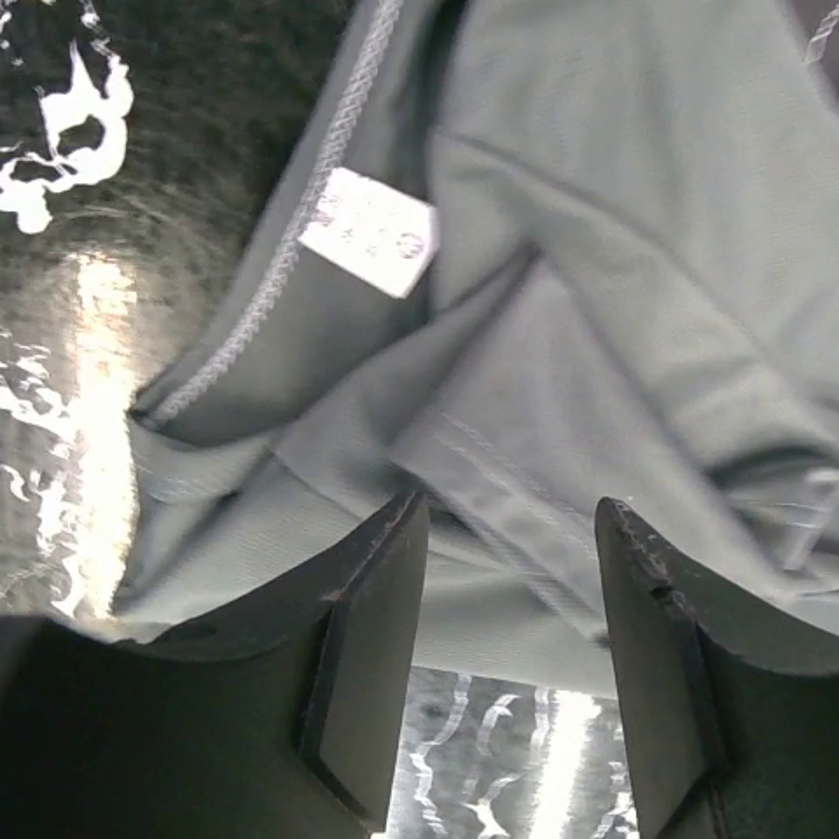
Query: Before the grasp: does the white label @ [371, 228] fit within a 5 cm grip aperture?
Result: Yes.
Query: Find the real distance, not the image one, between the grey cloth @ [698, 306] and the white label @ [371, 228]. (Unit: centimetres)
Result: As the crow flies, the grey cloth @ [698, 306] to the white label @ [371, 228] is 10.3 cm.
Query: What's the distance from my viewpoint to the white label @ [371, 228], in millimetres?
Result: From the lens, the white label @ [371, 228] is about 173 mm away.
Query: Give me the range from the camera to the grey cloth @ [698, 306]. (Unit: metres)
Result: In camera coordinates, the grey cloth @ [698, 306] has a depth of 0.215 m.
